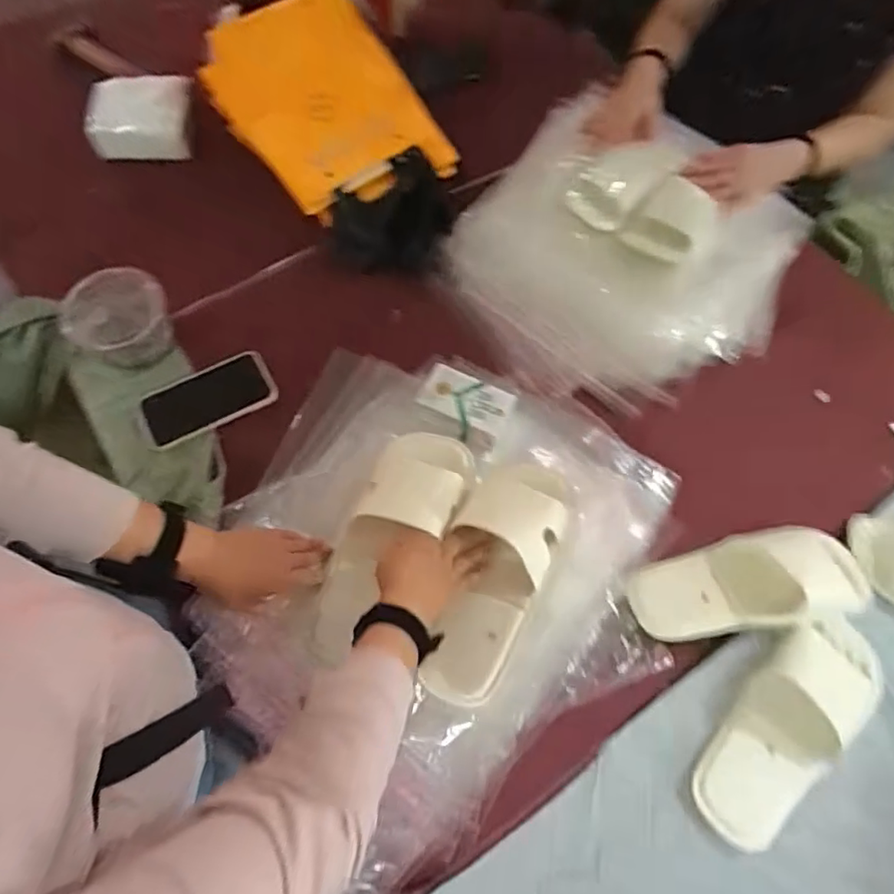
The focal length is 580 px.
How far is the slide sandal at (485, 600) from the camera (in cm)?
61.2
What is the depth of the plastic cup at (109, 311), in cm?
73.0
